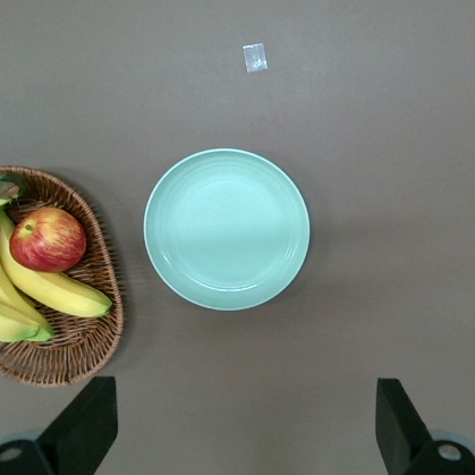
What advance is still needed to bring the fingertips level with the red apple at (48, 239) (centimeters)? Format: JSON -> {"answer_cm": 31.5}
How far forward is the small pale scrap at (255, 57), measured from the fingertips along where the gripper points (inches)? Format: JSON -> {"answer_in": 14.6}
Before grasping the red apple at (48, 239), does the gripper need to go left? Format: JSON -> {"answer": true}
